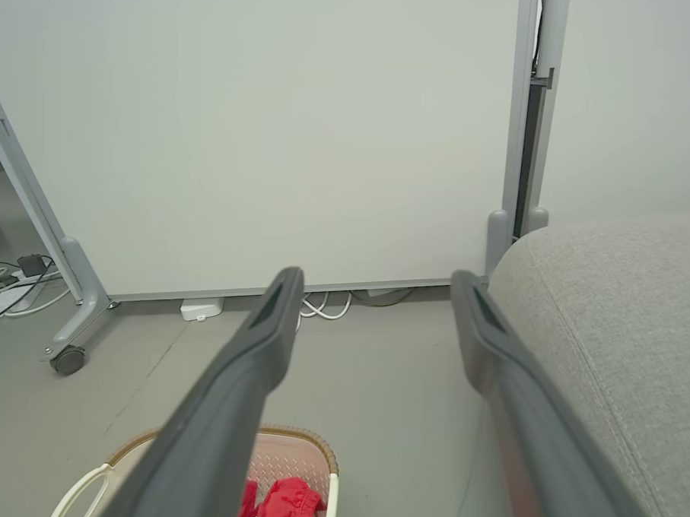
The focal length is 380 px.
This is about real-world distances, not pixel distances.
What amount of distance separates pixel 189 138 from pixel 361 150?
328 mm

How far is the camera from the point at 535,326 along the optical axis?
0.341 m

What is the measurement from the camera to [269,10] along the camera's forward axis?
23.71 inches

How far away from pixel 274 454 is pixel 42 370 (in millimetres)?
691

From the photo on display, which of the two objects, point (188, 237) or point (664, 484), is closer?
point (664, 484)

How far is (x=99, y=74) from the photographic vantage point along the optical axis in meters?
0.684

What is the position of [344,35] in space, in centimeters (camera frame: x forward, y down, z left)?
(60.7, -36.7, 0.1)

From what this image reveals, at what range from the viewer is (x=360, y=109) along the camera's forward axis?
0.665m

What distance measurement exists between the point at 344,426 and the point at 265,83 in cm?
61.0

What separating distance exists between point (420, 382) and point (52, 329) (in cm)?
94.3

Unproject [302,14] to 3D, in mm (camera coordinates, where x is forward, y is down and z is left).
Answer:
(600, -394, 68)

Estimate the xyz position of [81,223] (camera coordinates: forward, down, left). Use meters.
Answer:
(0.856, -0.076, 0.576)

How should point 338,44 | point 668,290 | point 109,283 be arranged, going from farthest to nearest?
point 109,283
point 338,44
point 668,290

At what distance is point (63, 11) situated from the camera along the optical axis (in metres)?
0.637

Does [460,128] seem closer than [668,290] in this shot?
No

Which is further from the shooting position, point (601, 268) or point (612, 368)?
point (601, 268)

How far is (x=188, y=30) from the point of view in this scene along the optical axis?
0.633 meters

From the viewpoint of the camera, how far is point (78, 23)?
25.37 inches

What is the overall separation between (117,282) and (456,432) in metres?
0.837

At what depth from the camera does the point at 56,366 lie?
820 mm

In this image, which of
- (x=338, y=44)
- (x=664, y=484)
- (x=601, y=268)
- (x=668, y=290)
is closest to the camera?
(x=664, y=484)

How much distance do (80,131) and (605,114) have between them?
97.8 centimetres

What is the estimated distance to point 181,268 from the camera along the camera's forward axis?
2.922ft
